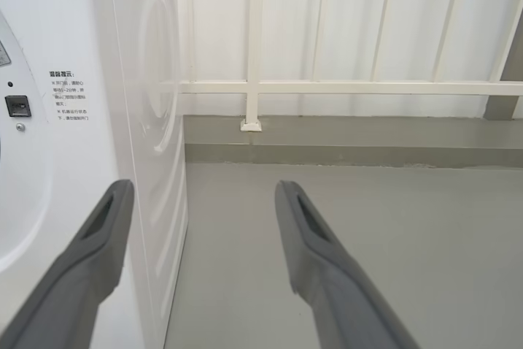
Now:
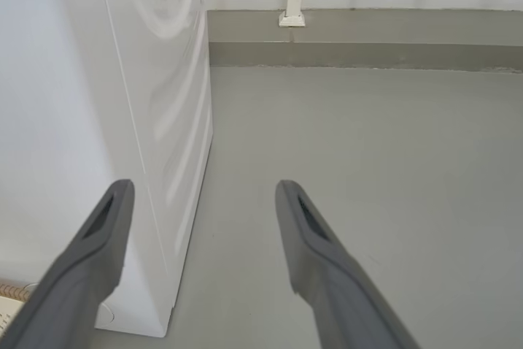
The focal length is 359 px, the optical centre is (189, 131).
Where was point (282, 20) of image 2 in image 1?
[243, 126]
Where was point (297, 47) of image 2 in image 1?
[256, 149]
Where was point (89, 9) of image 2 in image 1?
[121, 149]
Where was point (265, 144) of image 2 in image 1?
[231, 230]
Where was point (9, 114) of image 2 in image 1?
[66, 208]
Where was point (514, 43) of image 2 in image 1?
[426, 145]
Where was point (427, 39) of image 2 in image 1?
[359, 142]
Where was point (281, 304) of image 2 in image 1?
out of view
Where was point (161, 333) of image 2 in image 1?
out of view
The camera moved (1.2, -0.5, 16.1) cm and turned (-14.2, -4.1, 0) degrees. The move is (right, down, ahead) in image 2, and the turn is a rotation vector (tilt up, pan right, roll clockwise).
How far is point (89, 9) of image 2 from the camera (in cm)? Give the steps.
In image 1: (121, 149)
Lens distortion: small
Without the rotation = (121, 149) rotated by (14.2, 4.1, 0) degrees = (146, 59)
Parallax in x = 146 − 89 = 57 px
Pixels from centre = 146 − 189 = -43 px
Depth = (focal length × move right − pixels from centre × move ahead) / parallax = (359 × 1.2 − (-43) × 16.1) / 57 = (430.8 − (-692.3)) / 57 = 1123.1 / 57 = 19.7 cm
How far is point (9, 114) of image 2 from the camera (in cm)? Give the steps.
In image 1: (66, 208)
Lens distortion: small
Without the rotation = (66, 208) rotated by (14.2, 4.1, 0) degrees = (96, 117)
Parallax in x = 96 − 9 = 87 px
Pixels from centre = 96 − 189 = -93 px
Depth = (focal length × move right − pixels from centre × move ahead) / parallax = (359 × 1.2 − (-93) × 16.1) / 87 = (430.8 − (-1497.3)) / 87 = 1928.1 / 87 = 22.2 cm
